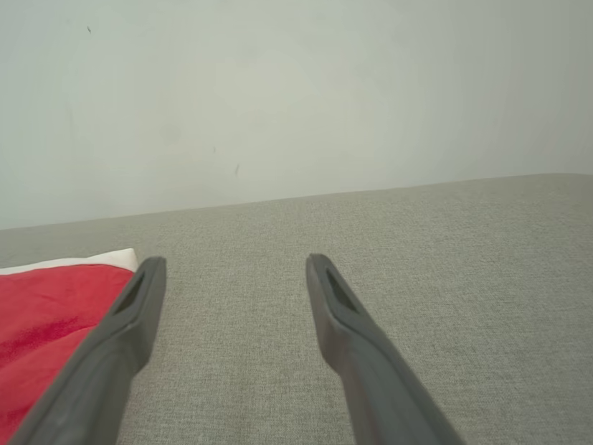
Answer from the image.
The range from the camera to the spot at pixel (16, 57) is 53 centimetres.
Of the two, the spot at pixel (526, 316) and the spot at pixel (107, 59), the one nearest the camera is the spot at pixel (526, 316).
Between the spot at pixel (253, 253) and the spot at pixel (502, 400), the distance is 21 centimetres.
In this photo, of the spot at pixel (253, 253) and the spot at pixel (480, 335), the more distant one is the spot at pixel (253, 253).
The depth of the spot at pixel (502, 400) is 19 centimetres.
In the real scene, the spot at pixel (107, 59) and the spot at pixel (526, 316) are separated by 62 centimetres, point to point.
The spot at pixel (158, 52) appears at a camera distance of 53 centimetres.
